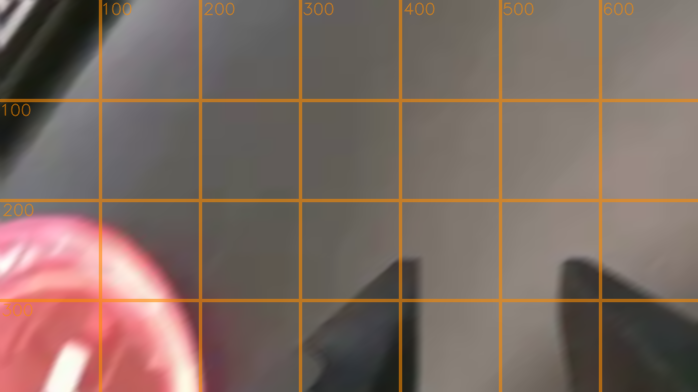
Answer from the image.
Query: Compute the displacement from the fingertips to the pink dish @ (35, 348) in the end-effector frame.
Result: 156 mm left, 90 mm down and 110 mm forward.
